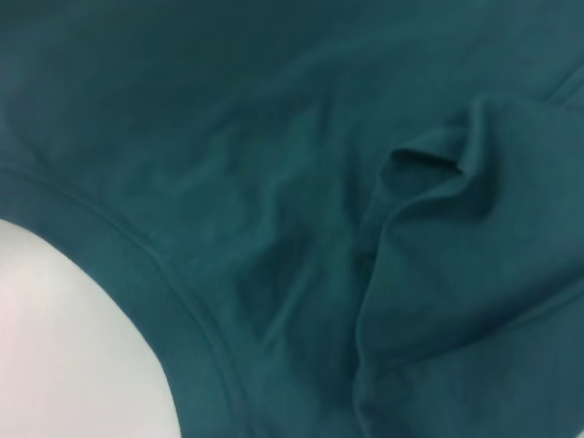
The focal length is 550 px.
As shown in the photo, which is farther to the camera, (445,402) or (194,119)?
(194,119)

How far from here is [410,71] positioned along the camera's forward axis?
25.7cm

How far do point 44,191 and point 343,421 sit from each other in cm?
16.6

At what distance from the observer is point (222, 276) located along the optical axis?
0.232 metres

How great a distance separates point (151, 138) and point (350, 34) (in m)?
0.107

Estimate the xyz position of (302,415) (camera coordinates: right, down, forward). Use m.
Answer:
(0.002, 0.076, 0.216)

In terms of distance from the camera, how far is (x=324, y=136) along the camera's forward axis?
0.826 ft

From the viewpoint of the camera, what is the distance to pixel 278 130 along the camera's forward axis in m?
0.255

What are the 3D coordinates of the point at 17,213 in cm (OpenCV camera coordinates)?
(-12.7, -0.3, 25.3)

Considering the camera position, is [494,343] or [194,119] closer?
[494,343]

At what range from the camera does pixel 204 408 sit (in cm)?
22.3

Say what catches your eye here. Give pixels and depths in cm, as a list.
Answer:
- curved hem (138, 256): 23.9 cm
- crumpled sleeve (456, 229): 23.0 cm

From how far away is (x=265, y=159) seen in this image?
0.251 meters

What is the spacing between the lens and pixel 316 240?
0.237 metres

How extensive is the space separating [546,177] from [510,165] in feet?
0.049

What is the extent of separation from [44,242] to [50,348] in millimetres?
47

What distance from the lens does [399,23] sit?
26.4 centimetres
